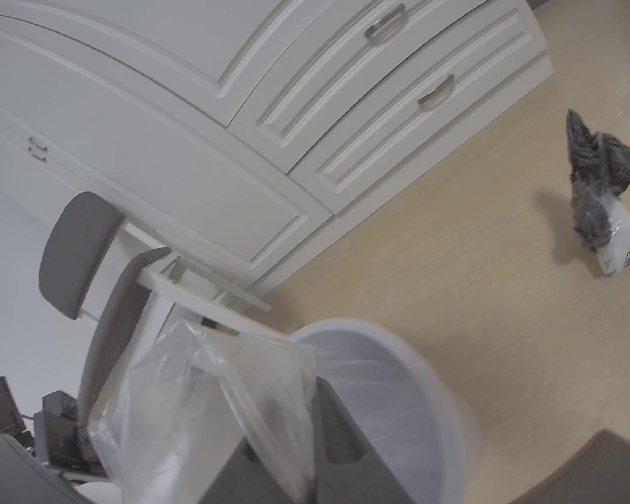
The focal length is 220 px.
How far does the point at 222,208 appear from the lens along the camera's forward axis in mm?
590

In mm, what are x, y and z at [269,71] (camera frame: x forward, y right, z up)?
(369, -87, 374)

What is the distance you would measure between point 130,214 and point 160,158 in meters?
0.250

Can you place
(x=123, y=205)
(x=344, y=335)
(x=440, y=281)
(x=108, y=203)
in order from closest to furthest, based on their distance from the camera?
(x=344, y=335), (x=440, y=281), (x=108, y=203), (x=123, y=205)

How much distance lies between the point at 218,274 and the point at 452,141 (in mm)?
860

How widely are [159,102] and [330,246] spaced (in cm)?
62.4

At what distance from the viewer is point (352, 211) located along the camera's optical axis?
62.3 cm

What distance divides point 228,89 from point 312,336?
0.506 meters

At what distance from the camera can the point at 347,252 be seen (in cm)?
62.8

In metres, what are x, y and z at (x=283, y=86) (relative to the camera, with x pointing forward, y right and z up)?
(0.393, -0.060, 0.348)

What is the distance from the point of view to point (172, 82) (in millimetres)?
354

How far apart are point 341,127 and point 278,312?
59.2 cm

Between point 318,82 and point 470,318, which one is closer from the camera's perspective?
point 470,318

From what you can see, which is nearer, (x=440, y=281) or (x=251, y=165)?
(x=440, y=281)

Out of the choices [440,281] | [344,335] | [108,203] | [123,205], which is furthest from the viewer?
[123,205]

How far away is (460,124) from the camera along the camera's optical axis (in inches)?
17.64

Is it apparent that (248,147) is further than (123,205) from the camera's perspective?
No

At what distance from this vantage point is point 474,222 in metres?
0.370

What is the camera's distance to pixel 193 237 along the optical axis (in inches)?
25.71

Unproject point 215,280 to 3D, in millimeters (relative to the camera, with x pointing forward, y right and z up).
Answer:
(688, -337, -93)

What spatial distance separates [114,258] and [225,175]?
2.174ft

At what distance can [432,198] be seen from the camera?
484 mm

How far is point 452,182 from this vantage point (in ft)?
1.510
